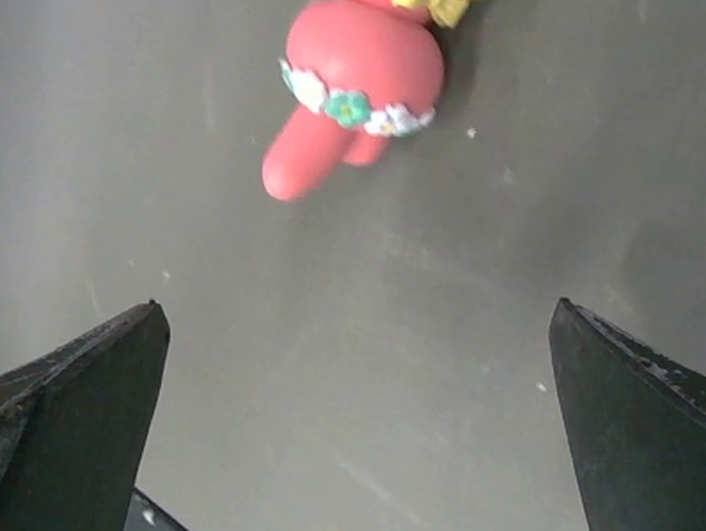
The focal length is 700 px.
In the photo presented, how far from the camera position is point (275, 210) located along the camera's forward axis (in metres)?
0.238

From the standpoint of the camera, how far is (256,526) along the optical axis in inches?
10.66

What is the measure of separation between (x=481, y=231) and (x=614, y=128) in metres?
0.046

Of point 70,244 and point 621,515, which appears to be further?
point 70,244

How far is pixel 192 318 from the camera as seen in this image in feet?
0.894

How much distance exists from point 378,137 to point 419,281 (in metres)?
0.048

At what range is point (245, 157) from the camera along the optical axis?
242 millimetres

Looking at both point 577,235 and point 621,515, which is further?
point 577,235

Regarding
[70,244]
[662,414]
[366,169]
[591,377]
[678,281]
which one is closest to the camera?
[662,414]

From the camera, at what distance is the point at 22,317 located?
34.4cm

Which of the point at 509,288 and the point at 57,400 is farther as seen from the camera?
the point at 509,288

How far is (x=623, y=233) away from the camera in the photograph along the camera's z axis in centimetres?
17.3

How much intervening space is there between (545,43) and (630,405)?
10.5 centimetres

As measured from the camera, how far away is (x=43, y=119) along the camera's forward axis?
309 millimetres

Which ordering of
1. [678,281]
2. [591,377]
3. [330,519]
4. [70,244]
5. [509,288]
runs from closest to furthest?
[591,377] → [678,281] → [509,288] → [330,519] → [70,244]

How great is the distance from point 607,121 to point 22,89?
10.29 inches

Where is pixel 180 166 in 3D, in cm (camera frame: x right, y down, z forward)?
(-6.5, -3.8, 26.2)

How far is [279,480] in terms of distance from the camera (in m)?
0.260

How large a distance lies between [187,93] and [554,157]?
0.140 meters

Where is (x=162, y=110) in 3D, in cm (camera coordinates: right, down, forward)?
(-7.2, -5.9, 26.3)

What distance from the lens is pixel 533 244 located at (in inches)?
7.37

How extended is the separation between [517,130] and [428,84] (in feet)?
0.095

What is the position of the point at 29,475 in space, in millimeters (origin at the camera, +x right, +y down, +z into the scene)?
(-41, 27, 91)
